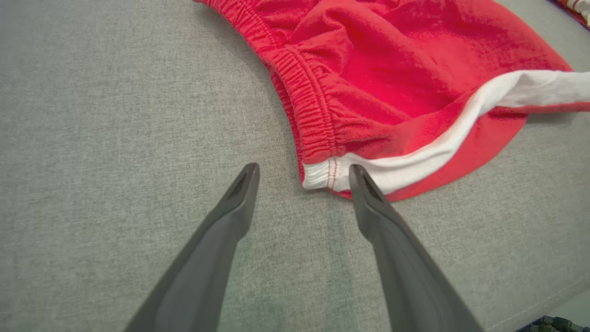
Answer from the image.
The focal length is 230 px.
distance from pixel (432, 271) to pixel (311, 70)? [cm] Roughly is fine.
10 cm
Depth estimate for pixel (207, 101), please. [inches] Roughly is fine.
6 in
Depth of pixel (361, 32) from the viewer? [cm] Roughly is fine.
14 cm
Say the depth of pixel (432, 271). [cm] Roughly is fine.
6 cm
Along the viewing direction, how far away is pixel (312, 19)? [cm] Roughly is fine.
13 cm
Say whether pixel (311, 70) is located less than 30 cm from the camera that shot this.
Yes
